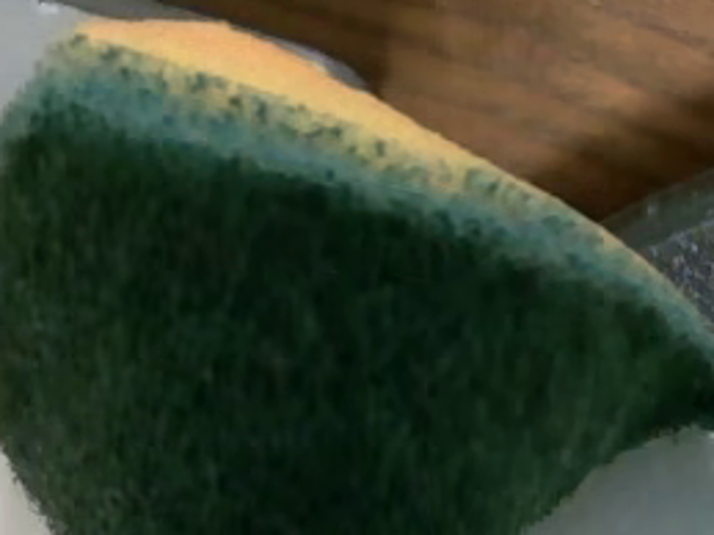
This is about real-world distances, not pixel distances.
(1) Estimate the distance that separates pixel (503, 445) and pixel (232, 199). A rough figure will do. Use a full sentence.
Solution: Measured point to point, pixel (503, 445) and pixel (232, 199) are 1 inch apart.
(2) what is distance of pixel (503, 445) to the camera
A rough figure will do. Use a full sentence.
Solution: The depth at pixel (503, 445) is 3 inches.
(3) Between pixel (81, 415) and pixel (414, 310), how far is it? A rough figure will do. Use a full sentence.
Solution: The direct distance between pixel (414, 310) and pixel (81, 415) works out to 1 inch.
